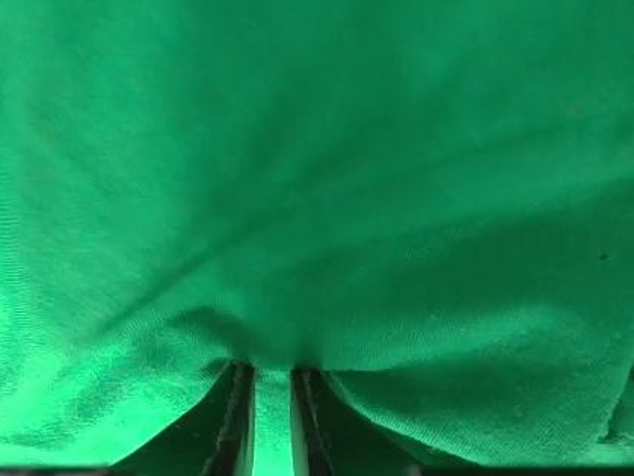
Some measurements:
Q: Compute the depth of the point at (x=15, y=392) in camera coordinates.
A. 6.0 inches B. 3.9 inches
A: A.
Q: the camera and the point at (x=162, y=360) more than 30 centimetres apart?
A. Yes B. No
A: B.
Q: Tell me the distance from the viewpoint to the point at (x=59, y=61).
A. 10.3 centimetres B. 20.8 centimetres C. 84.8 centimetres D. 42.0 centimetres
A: A.
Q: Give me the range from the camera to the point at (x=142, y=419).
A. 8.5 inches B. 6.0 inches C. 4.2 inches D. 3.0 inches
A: B.
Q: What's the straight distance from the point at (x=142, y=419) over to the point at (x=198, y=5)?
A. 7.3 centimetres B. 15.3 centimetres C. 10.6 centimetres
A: C.
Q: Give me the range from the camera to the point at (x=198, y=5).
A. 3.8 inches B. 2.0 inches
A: A.
